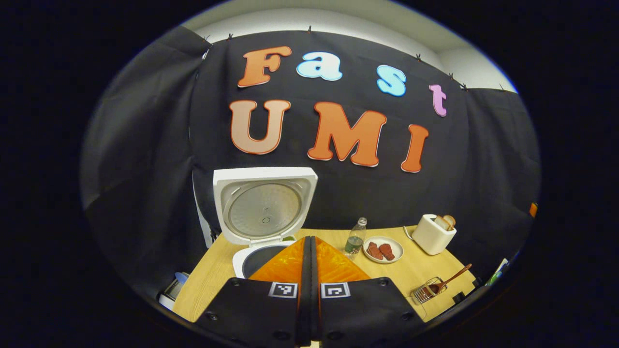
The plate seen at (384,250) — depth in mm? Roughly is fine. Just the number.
533
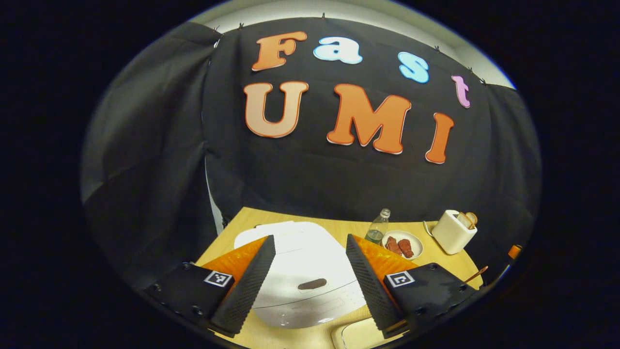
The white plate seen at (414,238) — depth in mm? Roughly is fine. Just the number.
497
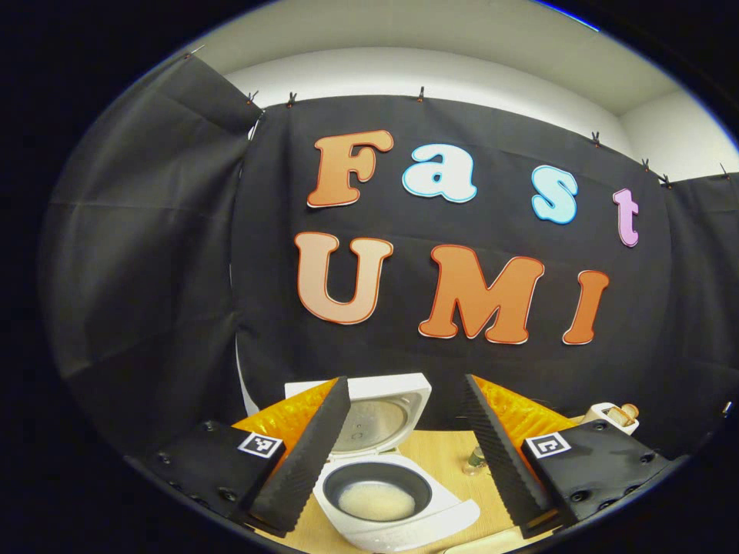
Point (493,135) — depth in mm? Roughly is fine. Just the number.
590
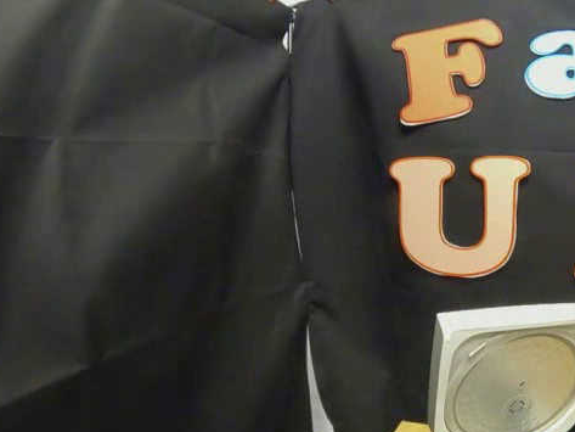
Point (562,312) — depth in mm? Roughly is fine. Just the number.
322
